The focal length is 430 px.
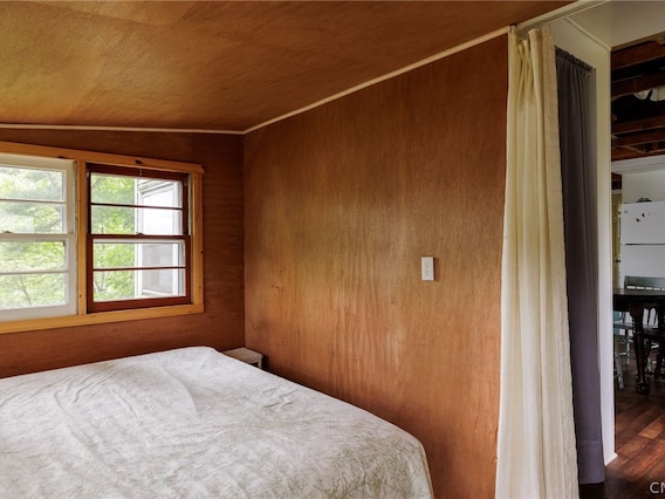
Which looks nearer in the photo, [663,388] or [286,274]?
[286,274]

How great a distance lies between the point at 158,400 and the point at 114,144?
1716 mm

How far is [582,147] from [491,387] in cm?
129

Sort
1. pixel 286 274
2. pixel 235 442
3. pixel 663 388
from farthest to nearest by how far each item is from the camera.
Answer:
pixel 663 388 → pixel 286 274 → pixel 235 442

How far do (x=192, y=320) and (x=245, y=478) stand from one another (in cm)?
197

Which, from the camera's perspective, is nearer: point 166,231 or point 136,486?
point 136,486

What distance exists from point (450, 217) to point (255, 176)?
5.56 ft

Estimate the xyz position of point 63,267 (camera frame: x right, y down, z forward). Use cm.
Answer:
(-164, 11, 261)

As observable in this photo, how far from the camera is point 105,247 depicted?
9.11ft

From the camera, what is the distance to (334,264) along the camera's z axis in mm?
2573

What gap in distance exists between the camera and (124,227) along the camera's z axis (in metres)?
2.84

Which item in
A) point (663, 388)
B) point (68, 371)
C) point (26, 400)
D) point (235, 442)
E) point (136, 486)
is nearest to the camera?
point (136, 486)

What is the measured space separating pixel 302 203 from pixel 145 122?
3.67 feet

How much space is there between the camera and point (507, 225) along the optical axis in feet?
5.62

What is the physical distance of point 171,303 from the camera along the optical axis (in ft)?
9.89

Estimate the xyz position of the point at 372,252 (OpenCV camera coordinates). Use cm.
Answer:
(21, 2, 233)

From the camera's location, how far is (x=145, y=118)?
2640mm

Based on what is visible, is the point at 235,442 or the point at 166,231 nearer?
the point at 235,442

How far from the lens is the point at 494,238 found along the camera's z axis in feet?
5.99

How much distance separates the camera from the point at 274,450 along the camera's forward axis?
1429 mm

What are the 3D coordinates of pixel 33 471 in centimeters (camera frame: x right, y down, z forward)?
(-94, 69, 133)

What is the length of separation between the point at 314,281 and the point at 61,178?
1675 mm

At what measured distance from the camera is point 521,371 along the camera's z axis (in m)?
1.71
